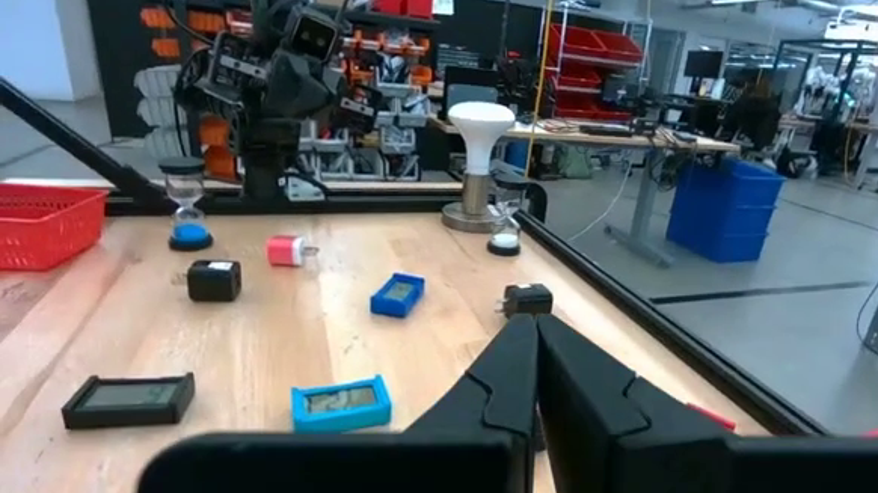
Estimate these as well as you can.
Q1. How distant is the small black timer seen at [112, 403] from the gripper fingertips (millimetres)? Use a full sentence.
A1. From the fingertips, the distance to the small black timer seen at [112, 403] comes to 322 millimetres.

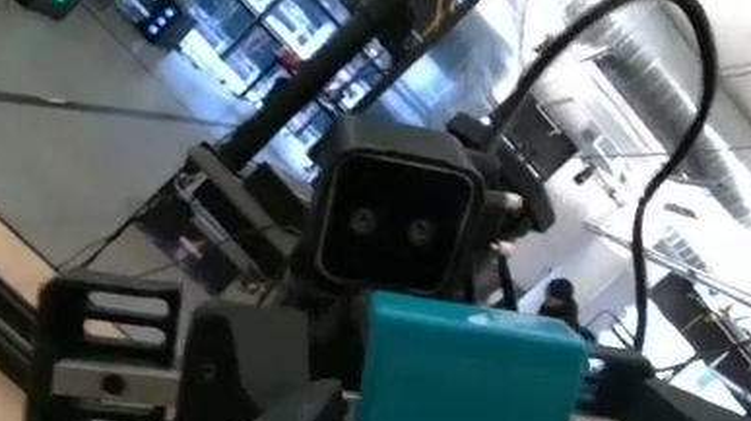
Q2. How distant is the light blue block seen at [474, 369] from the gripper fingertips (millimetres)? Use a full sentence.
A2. From the fingertips, the distance to the light blue block comes to 22 millimetres.

